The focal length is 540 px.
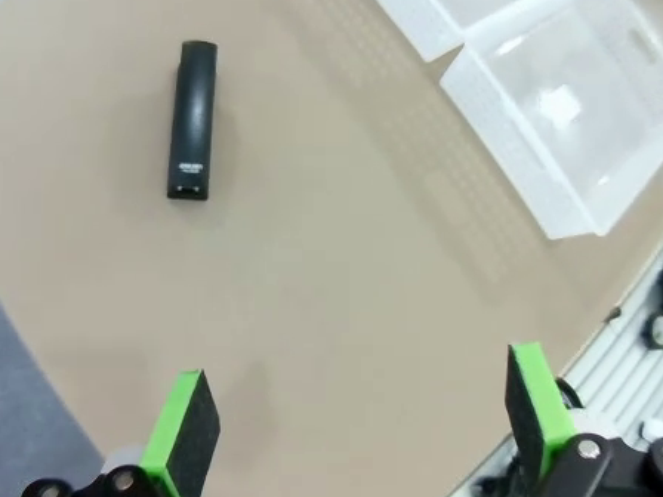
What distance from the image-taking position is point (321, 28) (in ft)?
1.561

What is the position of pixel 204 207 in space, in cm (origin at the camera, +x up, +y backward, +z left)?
(3.2, -41.4, 9.9)

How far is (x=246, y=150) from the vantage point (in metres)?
0.432

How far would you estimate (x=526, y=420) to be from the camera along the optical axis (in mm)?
113

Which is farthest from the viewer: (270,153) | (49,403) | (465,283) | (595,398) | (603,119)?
(49,403)

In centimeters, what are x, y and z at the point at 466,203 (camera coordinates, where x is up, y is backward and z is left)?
(4.1, -48.6, -12.6)

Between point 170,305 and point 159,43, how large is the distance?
225 mm

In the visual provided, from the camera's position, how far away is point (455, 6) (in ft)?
1.739

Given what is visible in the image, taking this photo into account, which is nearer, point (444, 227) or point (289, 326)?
point (289, 326)

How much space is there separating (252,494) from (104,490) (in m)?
0.319

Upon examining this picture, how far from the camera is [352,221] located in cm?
44.8

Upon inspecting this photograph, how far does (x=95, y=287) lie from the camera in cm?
37.7

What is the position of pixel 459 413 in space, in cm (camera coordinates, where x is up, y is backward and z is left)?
(-14.4, -44.5, -11.2)

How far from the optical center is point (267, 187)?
432 millimetres

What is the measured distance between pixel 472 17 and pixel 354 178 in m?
0.246

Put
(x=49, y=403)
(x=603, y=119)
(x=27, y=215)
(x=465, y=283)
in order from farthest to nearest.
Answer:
(x=49, y=403) > (x=603, y=119) > (x=465, y=283) > (x=27, y=215)

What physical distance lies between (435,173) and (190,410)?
0.396 m

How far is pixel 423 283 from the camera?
1.500ft

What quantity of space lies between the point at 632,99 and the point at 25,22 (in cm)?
68.5

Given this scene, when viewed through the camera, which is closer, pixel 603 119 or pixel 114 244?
pixel 114 244

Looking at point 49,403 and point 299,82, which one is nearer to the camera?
point 299,82

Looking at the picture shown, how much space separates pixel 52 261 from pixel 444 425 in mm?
346

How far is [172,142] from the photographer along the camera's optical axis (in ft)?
1.235
